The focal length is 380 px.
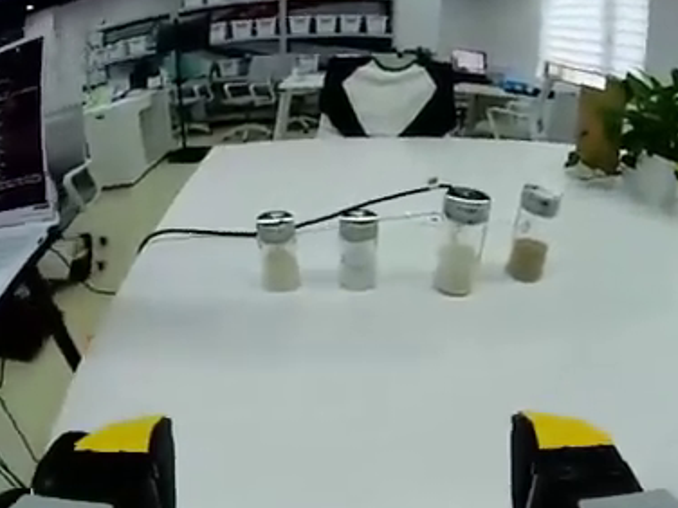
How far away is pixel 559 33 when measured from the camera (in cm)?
298.2

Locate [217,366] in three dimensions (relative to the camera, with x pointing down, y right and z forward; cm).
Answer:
(11.4, -12.4, 35.9)

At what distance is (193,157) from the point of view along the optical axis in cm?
362.4

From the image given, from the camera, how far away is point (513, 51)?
395.3 cm

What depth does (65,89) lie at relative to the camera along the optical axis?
413.5 cm

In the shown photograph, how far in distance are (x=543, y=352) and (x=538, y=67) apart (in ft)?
14.449

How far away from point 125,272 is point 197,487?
6.428 ft

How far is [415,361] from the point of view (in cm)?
36.5

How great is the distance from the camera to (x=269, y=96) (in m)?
4.062

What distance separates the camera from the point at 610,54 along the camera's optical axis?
7.792ft

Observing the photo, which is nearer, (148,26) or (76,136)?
(76,136)

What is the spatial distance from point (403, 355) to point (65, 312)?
6.182 ft

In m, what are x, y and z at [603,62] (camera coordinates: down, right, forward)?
(-1.751, 2.392, 2.497)

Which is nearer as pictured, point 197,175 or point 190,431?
point 190,431

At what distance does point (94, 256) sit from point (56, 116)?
91.1 cm

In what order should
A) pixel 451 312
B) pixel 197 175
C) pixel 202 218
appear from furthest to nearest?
pixel 197 175 → pixel 202 218 → pixel 451 312

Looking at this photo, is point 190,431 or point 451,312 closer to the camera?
point 190,431

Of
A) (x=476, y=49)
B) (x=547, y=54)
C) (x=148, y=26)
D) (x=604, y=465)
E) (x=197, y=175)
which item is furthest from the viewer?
(x=476, y=49)

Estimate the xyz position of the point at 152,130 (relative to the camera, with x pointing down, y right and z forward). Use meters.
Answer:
(-1.261, -1.915, 3.407)

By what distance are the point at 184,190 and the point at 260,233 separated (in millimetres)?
456

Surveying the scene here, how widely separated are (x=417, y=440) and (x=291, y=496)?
11.3 cm

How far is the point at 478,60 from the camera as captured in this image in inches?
118.73

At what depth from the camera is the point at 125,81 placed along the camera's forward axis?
4.455 meters
